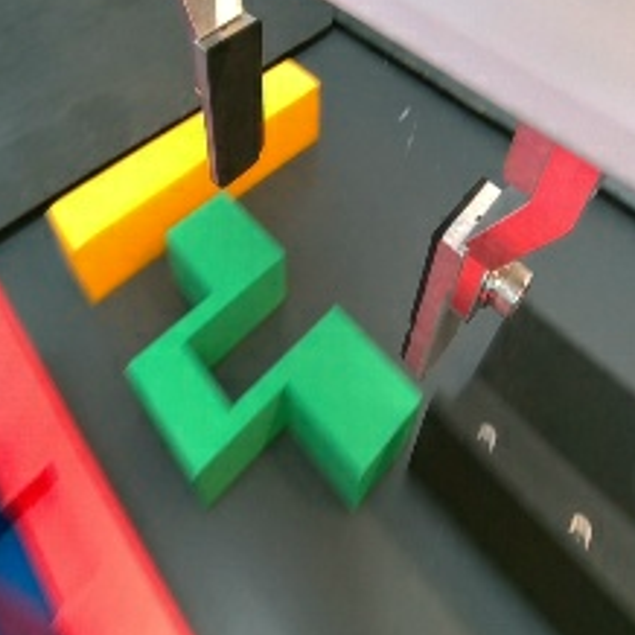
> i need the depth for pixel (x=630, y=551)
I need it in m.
0.217m
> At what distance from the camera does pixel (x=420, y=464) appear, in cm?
22.6cm
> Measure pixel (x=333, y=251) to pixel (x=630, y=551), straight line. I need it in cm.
20.2cm
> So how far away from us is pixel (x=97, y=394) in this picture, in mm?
250mm
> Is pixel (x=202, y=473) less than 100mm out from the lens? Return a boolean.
false
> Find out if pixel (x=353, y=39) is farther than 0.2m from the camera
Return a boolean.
true
